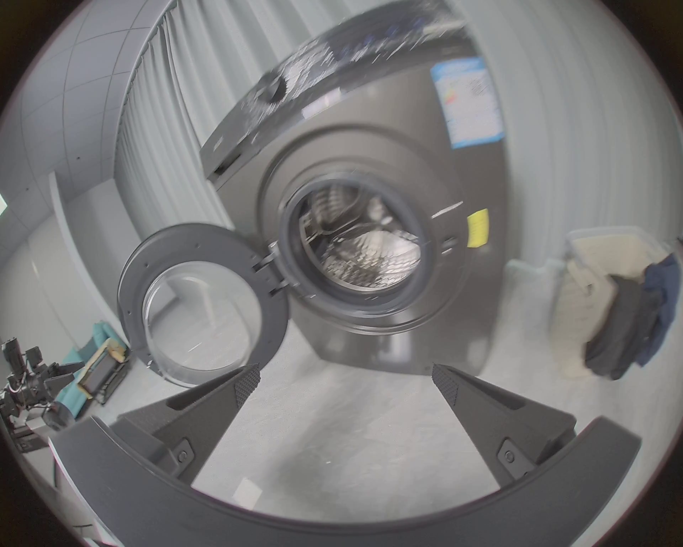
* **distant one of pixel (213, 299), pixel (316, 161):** Pixel (213, 299)
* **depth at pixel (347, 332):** 50.8 cm
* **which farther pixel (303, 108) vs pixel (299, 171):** Pixel (299, 171)
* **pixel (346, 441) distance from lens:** 42.9 cm
